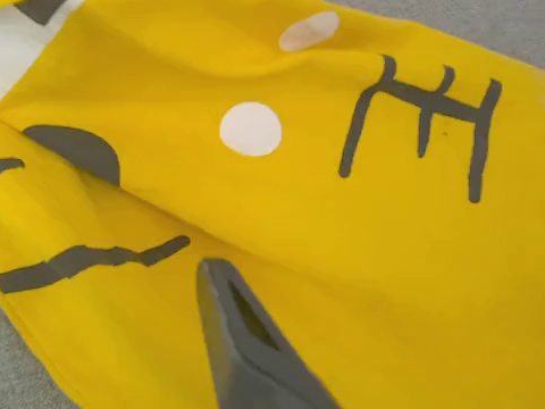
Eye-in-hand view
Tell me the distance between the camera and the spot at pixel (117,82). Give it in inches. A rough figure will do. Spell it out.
Six inches.

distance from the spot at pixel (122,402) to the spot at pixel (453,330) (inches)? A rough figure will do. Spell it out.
Four inches.

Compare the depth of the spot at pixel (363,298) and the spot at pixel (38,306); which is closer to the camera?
The spot at pixel (38,306).

